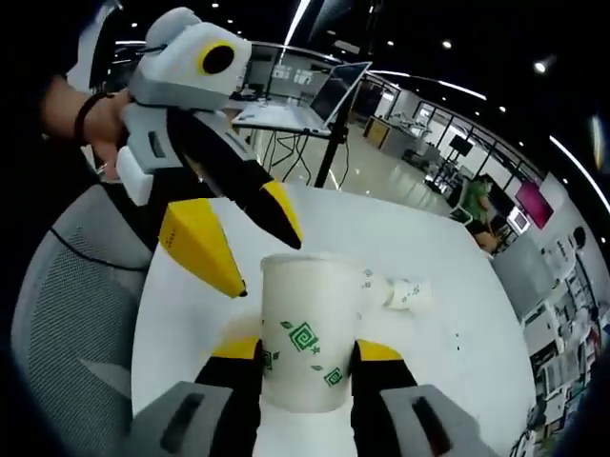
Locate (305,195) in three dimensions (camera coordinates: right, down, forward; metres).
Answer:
(-0.003, -0.121, 0.513)

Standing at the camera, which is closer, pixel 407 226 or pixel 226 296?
pixel 226 296

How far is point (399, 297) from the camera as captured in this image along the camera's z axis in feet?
1.004

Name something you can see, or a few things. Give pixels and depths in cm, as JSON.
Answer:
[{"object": "tilted cup", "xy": [308, 328], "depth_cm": 8.0}]

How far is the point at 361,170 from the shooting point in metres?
2.746

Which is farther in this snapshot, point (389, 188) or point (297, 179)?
point (389, 188)

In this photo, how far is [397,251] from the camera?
46.4 centimetres

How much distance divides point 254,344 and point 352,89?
1.790ft

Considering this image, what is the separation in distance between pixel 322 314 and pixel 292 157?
8.698ft

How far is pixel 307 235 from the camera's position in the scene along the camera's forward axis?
1.345 ft

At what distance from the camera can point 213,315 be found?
246 millimetres

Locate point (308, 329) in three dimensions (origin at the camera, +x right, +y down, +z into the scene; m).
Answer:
(0.001, 0.038, 0.080)

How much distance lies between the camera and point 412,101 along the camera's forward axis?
4.135m

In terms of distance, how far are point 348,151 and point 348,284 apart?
140.26 inches

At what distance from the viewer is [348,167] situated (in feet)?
8.953

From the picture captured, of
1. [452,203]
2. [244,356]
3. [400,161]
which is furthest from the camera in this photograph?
[400,161]

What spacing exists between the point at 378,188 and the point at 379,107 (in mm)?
3869

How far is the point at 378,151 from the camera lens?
13.033ft
